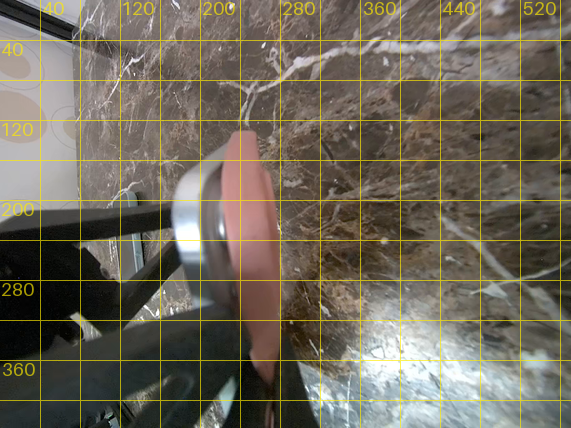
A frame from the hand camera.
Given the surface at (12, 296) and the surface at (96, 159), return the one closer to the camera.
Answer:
surface at (12, 296)
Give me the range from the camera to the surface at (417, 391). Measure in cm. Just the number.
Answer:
12.6
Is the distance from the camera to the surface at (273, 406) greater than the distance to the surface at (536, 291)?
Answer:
no
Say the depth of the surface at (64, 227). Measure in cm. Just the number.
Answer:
9.2
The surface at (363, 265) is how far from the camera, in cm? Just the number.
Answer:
13.9
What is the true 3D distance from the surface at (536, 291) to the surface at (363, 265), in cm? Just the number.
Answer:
6.7
